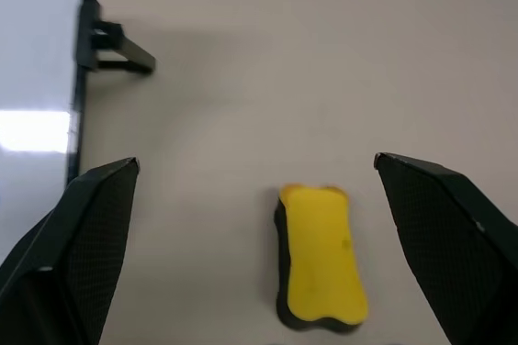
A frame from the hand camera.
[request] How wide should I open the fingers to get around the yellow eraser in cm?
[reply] Something like 4.3 centimeters.
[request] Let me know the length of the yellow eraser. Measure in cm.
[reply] 7.8 centimeters, roughly.
